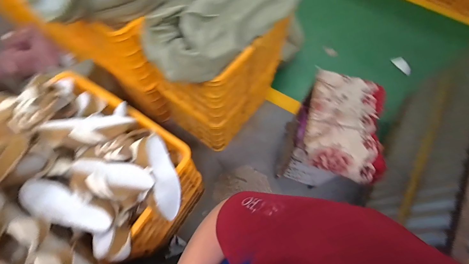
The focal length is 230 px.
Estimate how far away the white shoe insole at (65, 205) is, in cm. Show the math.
Edge pixels: (20, 188), (111, 224)
Actual size ≈ 26.6 cm
Size in pixels = √((111 - 20)² + (224 - 188)²) = 98 px
Depth = focal length × actual size / size in pixels = 230 × 26.6 / 98 = 62.4 cm
